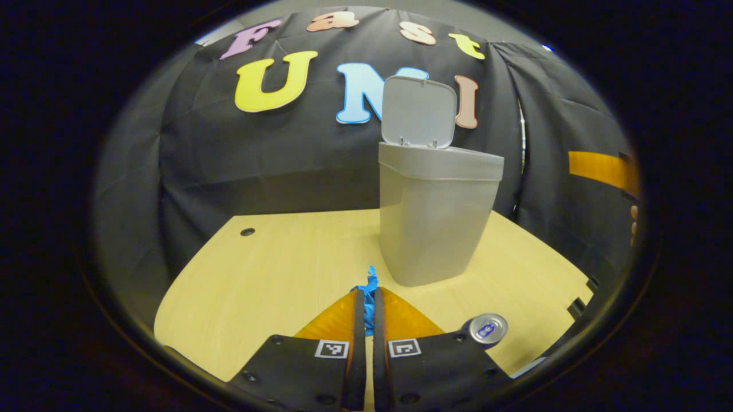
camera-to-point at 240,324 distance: 23.6 centimeters
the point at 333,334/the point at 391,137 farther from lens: The point at 391,137
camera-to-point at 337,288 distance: 37.0 centimeters
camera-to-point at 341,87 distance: 54.0 centimeters
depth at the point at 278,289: 35.2 centimeters
